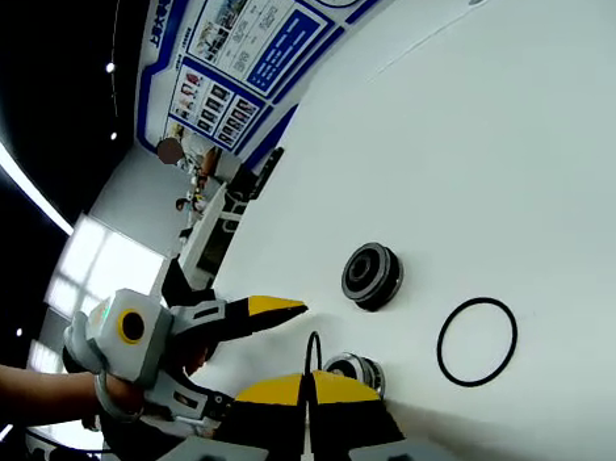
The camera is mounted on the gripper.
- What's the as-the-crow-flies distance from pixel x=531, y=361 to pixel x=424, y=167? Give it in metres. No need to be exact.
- 0.16 metres
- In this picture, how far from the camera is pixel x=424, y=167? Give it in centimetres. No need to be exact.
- 21 centimetres
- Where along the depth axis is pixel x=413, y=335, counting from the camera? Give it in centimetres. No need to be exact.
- 14 centimetres
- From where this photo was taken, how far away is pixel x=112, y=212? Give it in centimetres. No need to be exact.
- 391 centimetres
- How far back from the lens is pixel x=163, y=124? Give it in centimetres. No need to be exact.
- 360 centimetres
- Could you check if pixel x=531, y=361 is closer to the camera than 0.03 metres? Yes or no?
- no
